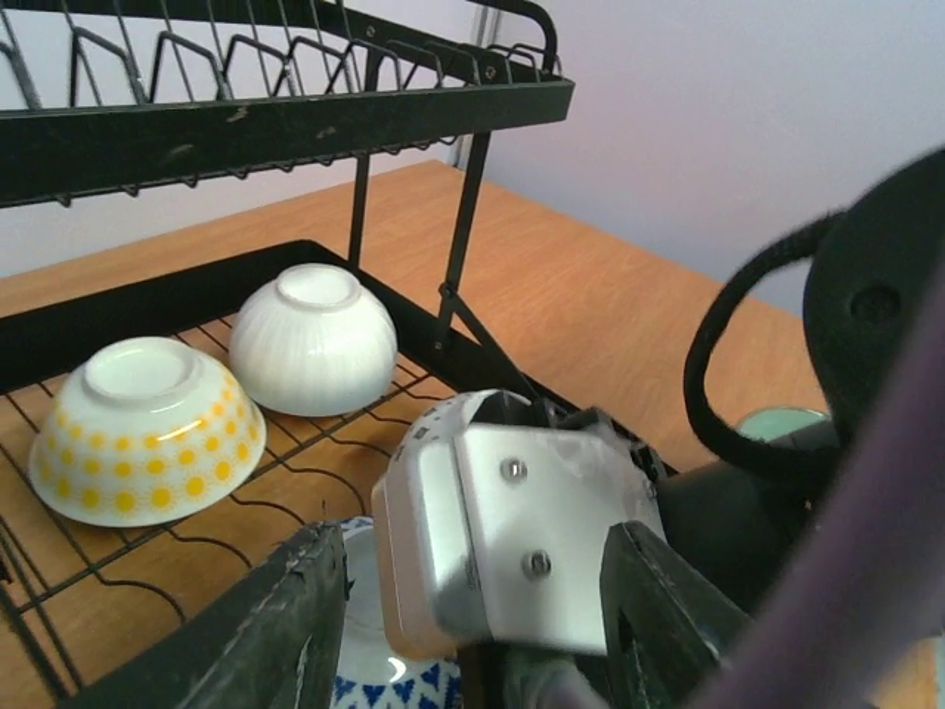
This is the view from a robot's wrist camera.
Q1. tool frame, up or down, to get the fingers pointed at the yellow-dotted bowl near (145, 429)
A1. Down

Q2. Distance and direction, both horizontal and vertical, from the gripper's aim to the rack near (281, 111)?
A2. Left: 5.7 cm and up: 6.1 cm

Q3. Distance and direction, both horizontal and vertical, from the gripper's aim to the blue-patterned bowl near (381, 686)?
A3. Left: 3.4 cm and down: 13.5 cm

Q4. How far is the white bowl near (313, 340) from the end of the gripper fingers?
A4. Approximately 29.2 cm

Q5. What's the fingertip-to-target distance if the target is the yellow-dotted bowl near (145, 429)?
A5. Approximately 25.1 cm

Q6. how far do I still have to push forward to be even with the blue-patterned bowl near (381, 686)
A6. Approximately 6.7 cm

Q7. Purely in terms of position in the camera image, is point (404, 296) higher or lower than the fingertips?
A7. Higher

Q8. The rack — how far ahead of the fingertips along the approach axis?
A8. Approximately 10.9 cm

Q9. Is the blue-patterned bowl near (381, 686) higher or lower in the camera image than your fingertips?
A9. Lower

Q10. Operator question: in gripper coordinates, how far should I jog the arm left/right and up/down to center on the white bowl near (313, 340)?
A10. Left: 10.3 cm and down: 8.3 cm

